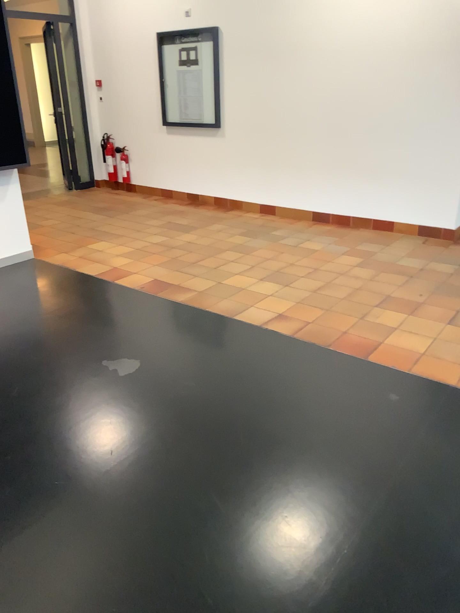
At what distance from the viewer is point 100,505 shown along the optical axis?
1961 millimetres

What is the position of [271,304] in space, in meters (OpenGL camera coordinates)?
(0.31, -0.03, -3.74)

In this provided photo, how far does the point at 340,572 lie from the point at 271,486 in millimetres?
442

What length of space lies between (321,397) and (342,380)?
0.71 ft

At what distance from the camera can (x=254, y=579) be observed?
167cm

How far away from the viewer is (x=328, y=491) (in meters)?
2.01

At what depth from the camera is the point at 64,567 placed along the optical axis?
171cm

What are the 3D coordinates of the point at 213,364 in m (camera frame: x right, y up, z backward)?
(-0.09, -0.38, -2.96)

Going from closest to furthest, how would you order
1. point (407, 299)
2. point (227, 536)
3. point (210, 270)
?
point (227, 536) → point (407, 299) → point (210, 270)

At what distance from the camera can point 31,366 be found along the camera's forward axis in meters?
2.95

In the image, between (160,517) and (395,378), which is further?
(395,378)

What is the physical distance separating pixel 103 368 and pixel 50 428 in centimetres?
57

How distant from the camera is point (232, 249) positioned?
498 centimetres

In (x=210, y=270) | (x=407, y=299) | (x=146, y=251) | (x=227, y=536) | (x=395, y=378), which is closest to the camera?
(x=227, y=536)

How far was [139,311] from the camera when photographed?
144 inches

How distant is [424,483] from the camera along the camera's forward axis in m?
2.04

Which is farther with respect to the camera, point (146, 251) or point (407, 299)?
point (146, 251)

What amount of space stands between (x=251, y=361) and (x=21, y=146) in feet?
9.24

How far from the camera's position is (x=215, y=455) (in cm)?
222

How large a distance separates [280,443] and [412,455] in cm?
57

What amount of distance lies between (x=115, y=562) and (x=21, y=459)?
733 millimetres

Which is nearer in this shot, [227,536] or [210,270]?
[227,536]

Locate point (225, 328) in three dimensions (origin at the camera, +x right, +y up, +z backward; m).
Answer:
(-0.03, -0.19, -3.39)
